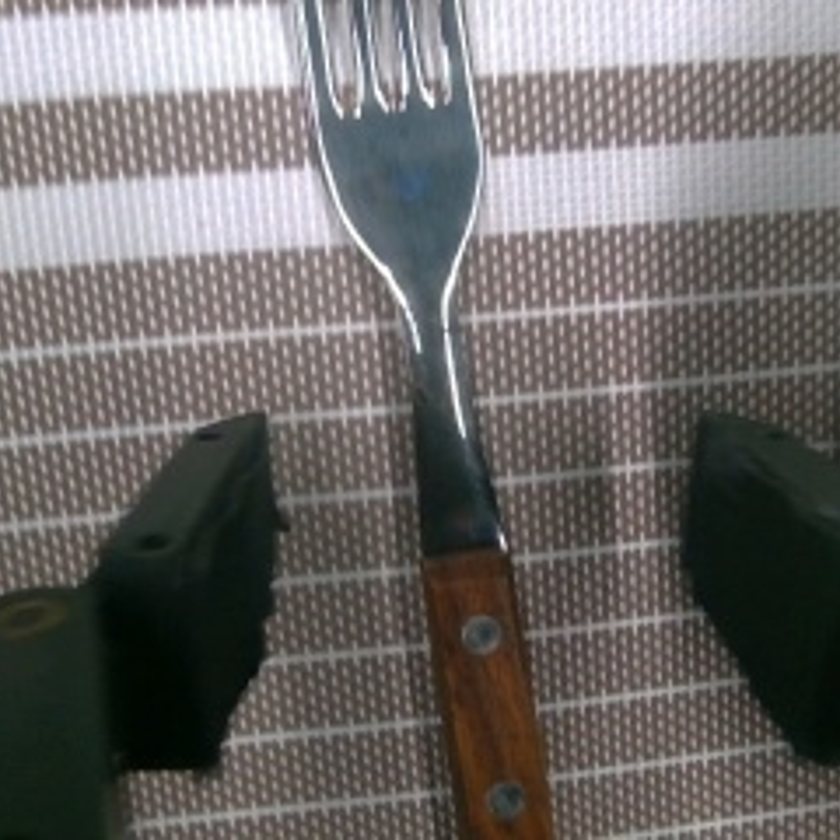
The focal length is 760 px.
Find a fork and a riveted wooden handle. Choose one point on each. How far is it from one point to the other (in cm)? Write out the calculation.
Fork: pixel (397, 141), depth ≈ 10.9 cm
Riveted wooden handle: pixel (491, 726), depth ≈ 9.3 cm
Offset across the image ≈ 7.8 cm
Depth offset = 10.9 - 9.3 = 1.6 cm
Straight-line distance = √(offset across the image² + depth offset²) = √(7.8² + 1.6²) = 8.0 cm
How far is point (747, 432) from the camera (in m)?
0.089
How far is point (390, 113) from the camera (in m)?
0.108
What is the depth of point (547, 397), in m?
0.117
